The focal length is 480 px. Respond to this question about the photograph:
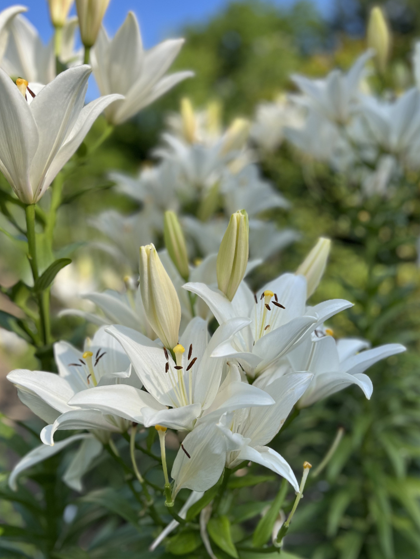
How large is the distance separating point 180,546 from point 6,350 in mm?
2211

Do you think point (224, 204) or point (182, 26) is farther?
point (182, 26)

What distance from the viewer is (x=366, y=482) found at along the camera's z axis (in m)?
1.28

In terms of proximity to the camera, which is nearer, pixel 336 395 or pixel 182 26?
pixel 336 395

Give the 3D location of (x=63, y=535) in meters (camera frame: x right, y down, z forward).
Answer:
(-0.26, 0.46, 0.85)

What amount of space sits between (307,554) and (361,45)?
4.21 m

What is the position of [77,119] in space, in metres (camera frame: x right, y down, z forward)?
(-0.14, -0.17, 0.52)

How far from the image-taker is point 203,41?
585 inches

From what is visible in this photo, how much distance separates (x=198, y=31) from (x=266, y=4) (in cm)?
287

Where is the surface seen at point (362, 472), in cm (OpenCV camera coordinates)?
(42, 53, 130)

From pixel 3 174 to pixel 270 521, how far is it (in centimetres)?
50

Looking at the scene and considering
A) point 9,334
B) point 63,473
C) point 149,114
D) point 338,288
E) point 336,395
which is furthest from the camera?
point 149,114

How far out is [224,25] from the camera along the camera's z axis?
608 inches

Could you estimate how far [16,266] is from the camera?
4358 millimetres

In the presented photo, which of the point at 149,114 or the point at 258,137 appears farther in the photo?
the point at 149,114

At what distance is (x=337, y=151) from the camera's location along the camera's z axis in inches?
56.2

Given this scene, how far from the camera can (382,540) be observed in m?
1.16

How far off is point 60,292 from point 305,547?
136 centimetres

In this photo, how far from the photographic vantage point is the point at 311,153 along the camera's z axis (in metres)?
1.34

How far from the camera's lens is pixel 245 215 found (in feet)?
1.65

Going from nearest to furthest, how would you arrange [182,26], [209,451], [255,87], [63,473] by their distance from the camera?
[209,451] < [63,473] < [255,87] < [182,26]

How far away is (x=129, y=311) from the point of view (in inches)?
23.6

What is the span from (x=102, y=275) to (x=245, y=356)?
1972 mm
